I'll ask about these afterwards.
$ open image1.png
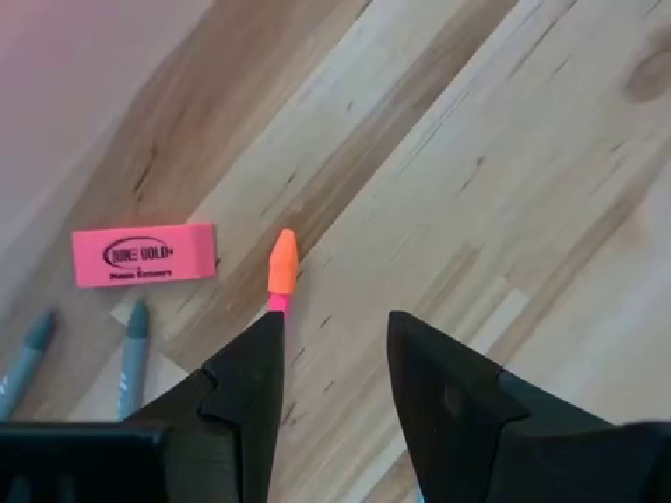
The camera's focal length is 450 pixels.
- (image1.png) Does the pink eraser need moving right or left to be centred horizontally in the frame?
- Right
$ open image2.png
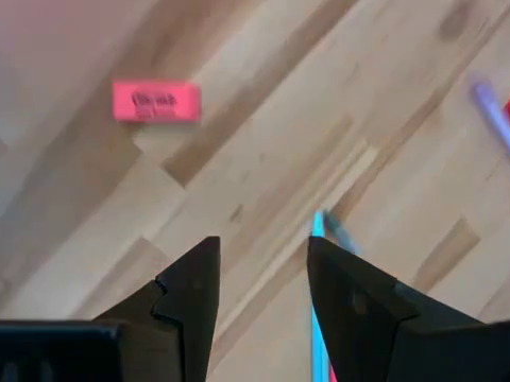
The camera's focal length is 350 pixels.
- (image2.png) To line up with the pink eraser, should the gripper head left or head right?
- Left
